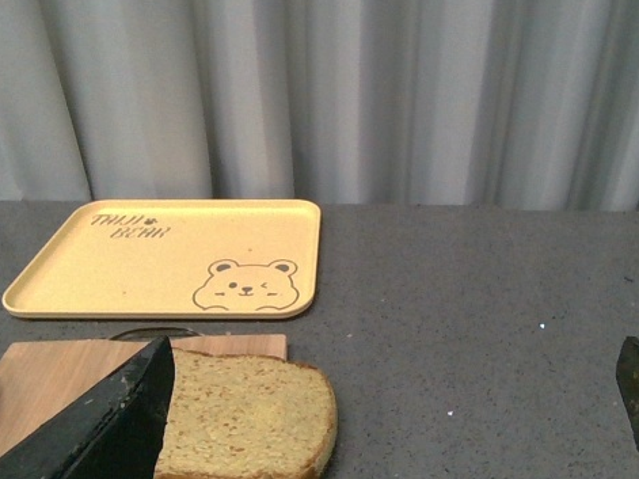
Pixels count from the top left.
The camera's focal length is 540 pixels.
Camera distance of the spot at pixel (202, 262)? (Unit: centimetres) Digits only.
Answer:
60.6
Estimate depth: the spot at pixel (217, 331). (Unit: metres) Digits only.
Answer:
0.508
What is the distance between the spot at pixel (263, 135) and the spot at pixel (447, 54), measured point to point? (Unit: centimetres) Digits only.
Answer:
24.2
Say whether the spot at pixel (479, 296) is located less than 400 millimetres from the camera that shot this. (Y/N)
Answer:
N.
